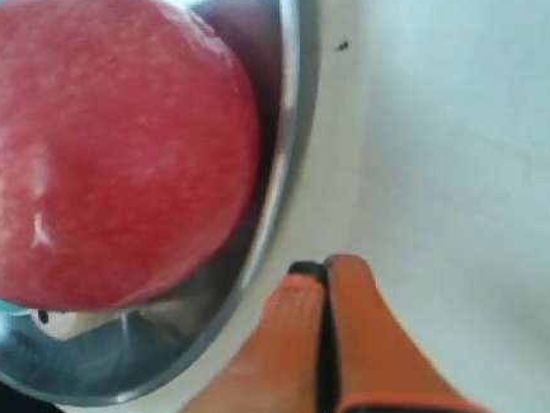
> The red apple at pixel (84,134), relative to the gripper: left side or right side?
Left
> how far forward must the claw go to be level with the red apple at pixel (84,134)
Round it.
1 centimeter
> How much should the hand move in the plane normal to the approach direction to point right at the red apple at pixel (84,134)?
Left 4.6 cm and up 3.1 cm
